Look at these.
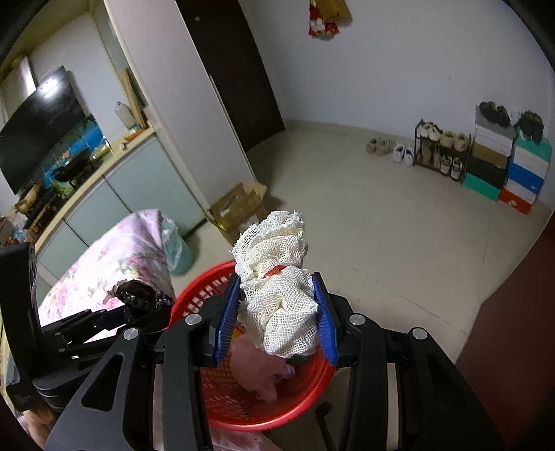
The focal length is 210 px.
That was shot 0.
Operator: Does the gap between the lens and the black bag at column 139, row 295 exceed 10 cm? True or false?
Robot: True
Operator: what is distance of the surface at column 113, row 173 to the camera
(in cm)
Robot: 89.5 cm
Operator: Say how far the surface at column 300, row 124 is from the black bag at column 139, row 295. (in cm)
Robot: 232.0 cm
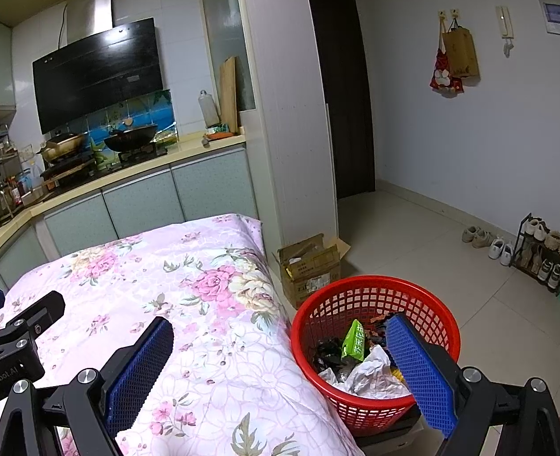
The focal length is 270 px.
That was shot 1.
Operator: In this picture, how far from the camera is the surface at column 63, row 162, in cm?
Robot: 107.8 cm
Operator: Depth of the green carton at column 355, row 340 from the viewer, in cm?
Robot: 31.1 cm
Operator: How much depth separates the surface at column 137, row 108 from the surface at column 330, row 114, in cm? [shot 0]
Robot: 93.5 cm
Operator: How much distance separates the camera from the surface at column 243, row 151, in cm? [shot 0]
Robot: 112.9 cm
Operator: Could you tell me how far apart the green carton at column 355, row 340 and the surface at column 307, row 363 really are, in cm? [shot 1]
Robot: 8.6 cm
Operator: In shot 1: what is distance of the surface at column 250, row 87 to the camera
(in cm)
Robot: 104.0 cm
